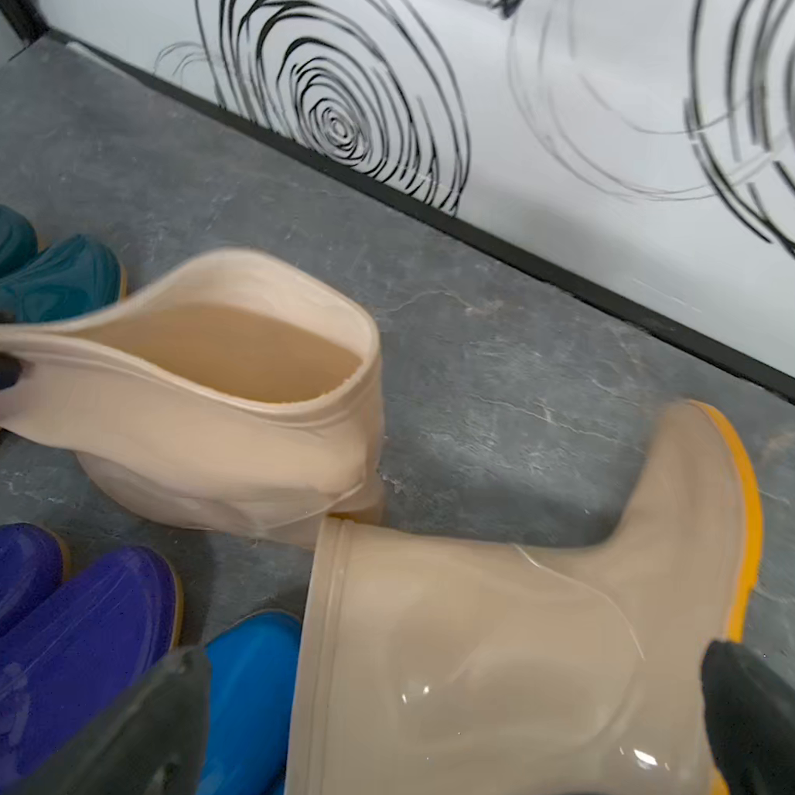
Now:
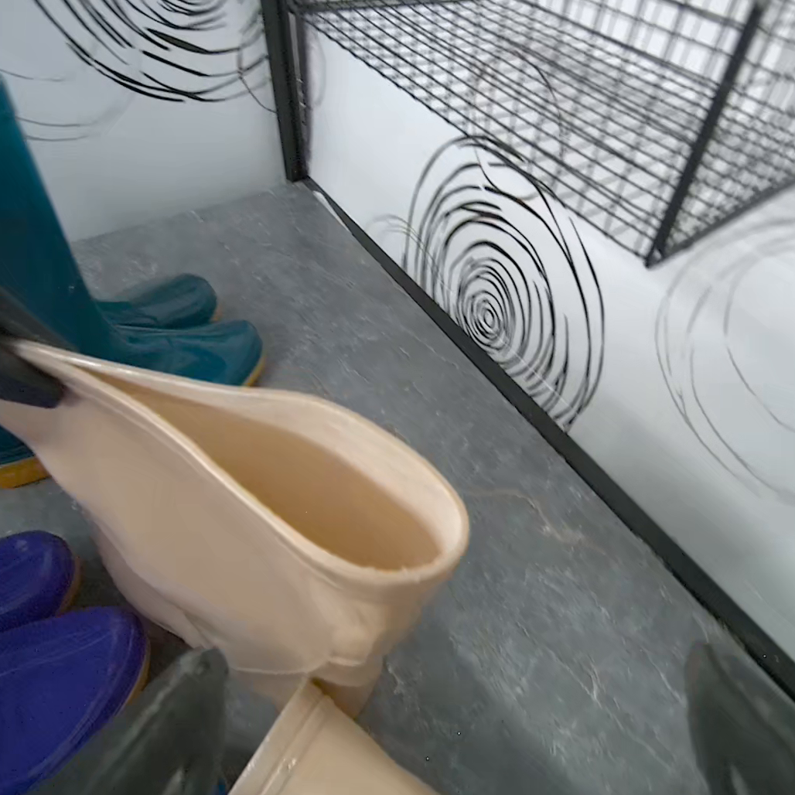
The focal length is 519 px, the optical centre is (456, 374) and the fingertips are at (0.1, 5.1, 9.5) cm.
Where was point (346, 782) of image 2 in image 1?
[387, 565]
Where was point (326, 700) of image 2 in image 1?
[347, 522]
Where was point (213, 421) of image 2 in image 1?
[145, 330]
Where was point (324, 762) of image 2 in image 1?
[364, 561]
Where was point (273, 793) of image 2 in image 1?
[337, 596]
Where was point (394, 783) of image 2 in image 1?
[423, 548]
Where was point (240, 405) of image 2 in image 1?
[159, 300]
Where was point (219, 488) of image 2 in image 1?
[182, 392]
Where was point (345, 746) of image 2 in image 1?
[375, 543]
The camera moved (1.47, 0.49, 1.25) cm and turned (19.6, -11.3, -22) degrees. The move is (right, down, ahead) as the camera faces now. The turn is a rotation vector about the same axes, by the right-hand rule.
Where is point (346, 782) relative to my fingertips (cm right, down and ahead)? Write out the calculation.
Same point in image 1: (387, 565)
Lens distortion: small, but non-square pixels can throw off triangulation
Estimated depth ~ 24.6 cm
Right of the camera ~ -5.2 cm
Down from the camera ~ 18.0 cm
From the fingertips = (right, down, depth) - fingertips = (-5.2, 18.0, 24.6) - (0.1, 5.1, 9.5) = (-5.3, 12.9, 15.1) cm
If I closed now, would that point be between the fingertips? no
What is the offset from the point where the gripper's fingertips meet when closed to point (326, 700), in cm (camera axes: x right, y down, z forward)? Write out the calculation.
Same point in image 1: (347, 522)
Lens distortion: small, but non-square pixels can throw off triangulation
Estimated depth ~ 27.3 cm
Right of the camera ~ -6.9 cm
Down from the camera ~ 16.0 cm
From the fingertips = (right, down, depth) - fingertips = (-6.9, 16.0, 27.3) - (0.1, 5.1, 9.5) = (-7.0, 10.9, 17.8) cm
If I closed now, would that point be between the fingertips? no
